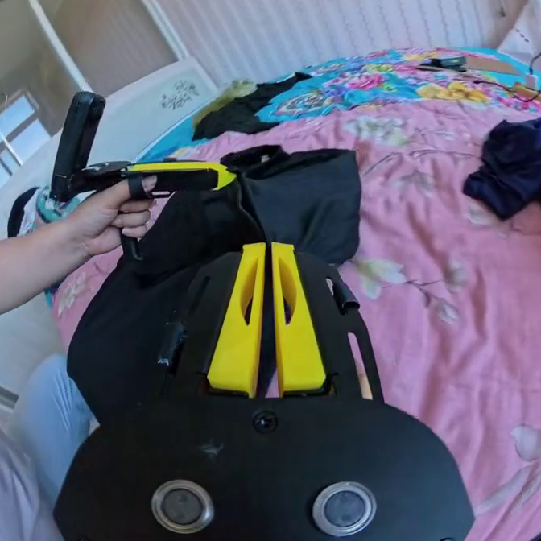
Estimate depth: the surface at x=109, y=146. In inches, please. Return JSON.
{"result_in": 40.3}
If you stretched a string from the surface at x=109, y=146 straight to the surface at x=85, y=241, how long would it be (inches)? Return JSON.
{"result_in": 52.6}
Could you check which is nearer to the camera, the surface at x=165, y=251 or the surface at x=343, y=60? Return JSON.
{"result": "surface at x=165, y=251"}
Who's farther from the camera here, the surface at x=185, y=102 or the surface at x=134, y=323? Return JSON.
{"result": "surface at x=185, y=102"}
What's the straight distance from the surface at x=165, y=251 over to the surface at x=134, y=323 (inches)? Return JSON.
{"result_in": 6.0}
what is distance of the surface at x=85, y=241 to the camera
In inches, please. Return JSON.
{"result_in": 7.8}
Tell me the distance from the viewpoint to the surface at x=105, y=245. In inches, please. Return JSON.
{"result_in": 8.4}
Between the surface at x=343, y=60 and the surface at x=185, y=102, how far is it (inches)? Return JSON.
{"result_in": 47.5}
